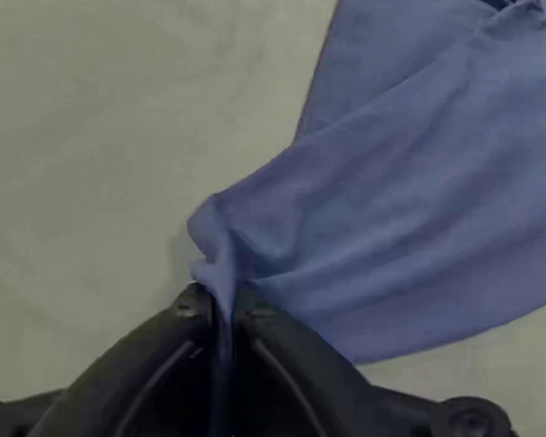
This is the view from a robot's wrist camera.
Query: Is pixel (102, 39) in excess of 8 cm from the lens?
Result: yes
Query: What's the camera's distance to pixel (164, 265) in cm? Tell me briefly.
Result: 13.1 cm.
Query: How far from the camera would you say pixel (105, 238) is in cm? Tell me briefly.
Result: Estimated at 13.1 cm.
Query: Could you tell me how far apart pixel (145, 19) and pixel (164, 265) really are in cm? Tell me briefly.
Result: Straight line: 16.6 cm.
Query: What's the range from the camera to pixel (146, 200) in cm? Tell me briefly.
Result: Roughly 14.0 cm from the viewpoint.
Query: closer to camera: pixel (273, 66) or pixel (95, 207)? Tell me briefly.
Result: Going with pixel (95, 207).
